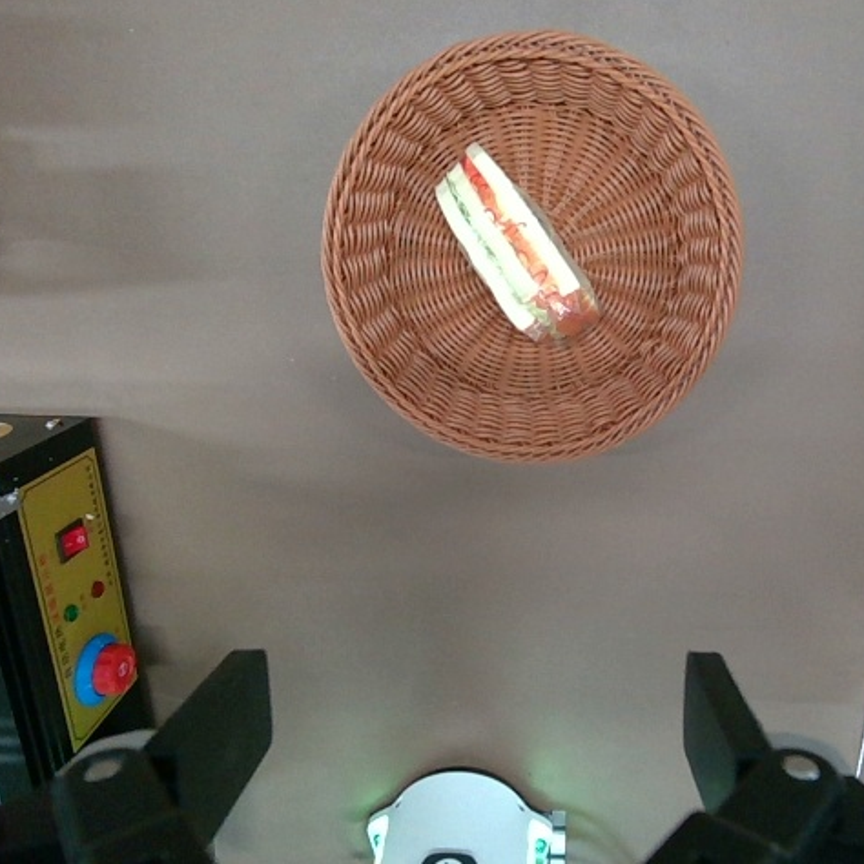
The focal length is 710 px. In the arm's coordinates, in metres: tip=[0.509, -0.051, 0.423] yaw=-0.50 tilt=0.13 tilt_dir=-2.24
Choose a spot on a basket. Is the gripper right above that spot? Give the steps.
Basket: pixel (649, 245)
Going straight down, the gripper lands at: (528, 350)
Offset right in the picture ≈ 0.092 m
Offset up in the picture ≈ 0.080 m
Picture right, in the arm's axes = (cos(yaw), sin(yaw)) = (cos(-0.50), sin(-0.50)) = (0.878, -0.479)
Picture up, in the arm's axes = (-sin(yaw), cos(yaw)) = (0.479, 0.878)
Move = offset right · picture right + offset up · picture up = 0.092 · (0.878, -0.479) + 0.080 · (0.479, 0.878) = (0.119, 0.026) m
New position = tip + move = (0.509, -0.051) + (0.119, 0.026) = (0.628, -0.025) m
Length of the move = √(0.119² + 0.026²) = 0.122 m
Lined up (within 0.02 m)? 0.122 ≥ 0.02, so no
